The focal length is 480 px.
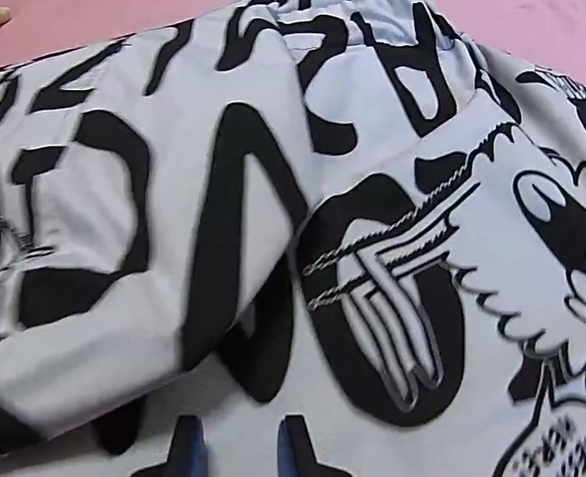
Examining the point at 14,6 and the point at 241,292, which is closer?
the point at 241,292

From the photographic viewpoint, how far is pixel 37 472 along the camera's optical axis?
10.2 centimetres

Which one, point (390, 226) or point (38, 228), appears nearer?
point (38, 228)

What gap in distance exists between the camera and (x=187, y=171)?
0.154m

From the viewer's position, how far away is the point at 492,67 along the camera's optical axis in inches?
9.26

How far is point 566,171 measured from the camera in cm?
18.2

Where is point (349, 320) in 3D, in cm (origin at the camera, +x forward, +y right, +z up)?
(15.1, 1.9, -2.6)

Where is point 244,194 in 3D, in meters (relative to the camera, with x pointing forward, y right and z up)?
(0.149, -0.015, 0.014)

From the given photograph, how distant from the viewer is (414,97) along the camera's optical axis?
226 mm

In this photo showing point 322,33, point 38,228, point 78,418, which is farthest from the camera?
point 322,33

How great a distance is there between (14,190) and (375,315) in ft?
0.458

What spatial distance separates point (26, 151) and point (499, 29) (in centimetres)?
32.9

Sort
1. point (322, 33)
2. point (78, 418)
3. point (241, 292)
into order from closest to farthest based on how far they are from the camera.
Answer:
point (78, 418)
point (241, 292)
point (322, 33)

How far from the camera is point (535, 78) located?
0.214 metres

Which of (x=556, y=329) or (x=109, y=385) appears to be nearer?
(x=109, y=385)

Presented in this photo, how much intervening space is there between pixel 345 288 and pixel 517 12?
332mm

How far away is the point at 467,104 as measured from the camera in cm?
21.1

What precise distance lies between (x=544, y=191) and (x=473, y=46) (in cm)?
11.4

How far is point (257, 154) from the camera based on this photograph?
0.162 meters

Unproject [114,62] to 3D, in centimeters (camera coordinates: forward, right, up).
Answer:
(21.6, -8.6, 9.1)

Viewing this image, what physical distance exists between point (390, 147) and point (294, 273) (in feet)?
0.265

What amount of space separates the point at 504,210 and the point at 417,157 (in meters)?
0.043

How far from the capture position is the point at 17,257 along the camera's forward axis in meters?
0.146
